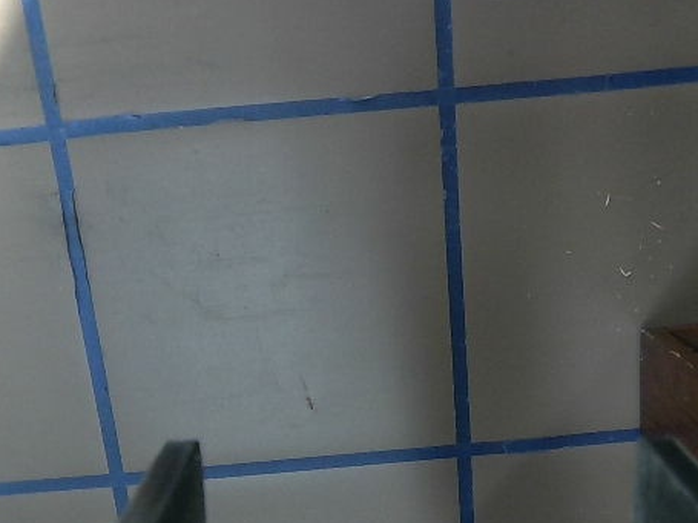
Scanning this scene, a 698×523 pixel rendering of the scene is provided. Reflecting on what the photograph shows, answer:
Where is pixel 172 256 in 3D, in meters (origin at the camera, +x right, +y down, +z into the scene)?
(-0.112, -0.003, 0.460)

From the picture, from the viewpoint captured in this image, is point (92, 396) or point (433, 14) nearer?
point (433, 14)

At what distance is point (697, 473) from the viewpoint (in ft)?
0.398

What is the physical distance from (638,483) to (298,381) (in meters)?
0.355

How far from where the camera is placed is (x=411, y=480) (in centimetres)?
49.5

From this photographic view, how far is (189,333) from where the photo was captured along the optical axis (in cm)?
47.1

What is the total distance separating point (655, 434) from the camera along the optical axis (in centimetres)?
46.0

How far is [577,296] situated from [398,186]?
0.139 m

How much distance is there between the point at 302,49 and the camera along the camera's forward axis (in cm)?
43.1

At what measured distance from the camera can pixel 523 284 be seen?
0.463m

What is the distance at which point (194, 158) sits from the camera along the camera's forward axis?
1.463 feet

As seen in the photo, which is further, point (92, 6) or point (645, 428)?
point (645, 428)

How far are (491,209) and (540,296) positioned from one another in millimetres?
67

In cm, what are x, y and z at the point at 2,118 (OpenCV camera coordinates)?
(-21.0, -8.7, 44.1)

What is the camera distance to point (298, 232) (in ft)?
1.496

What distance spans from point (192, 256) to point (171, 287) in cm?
2.5

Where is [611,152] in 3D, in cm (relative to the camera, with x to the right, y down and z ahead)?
(16.4, -6.8, 44.4)

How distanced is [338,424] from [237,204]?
0.533 ft

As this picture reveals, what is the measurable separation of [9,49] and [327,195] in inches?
8.14

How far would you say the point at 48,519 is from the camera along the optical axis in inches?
19.77
